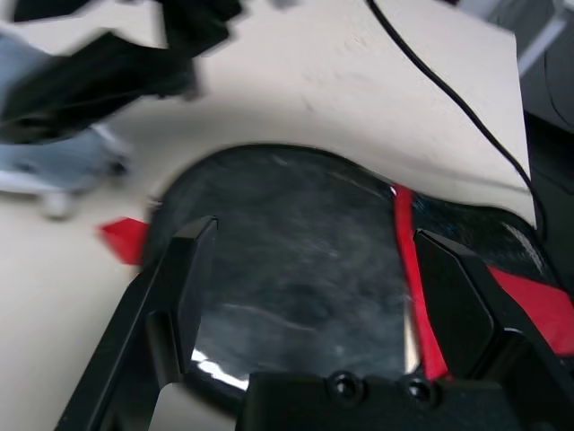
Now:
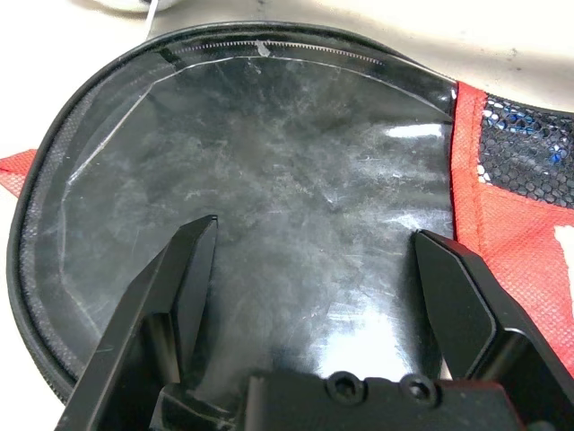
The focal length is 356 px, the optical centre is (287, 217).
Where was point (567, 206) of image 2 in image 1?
hidden
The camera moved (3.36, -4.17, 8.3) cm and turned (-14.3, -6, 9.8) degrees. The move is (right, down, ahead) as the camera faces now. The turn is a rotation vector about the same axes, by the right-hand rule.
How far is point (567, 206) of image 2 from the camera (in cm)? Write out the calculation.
Match in image 1: hidden, so can't triangulate
Depth by eye ≈ 14.4 cm
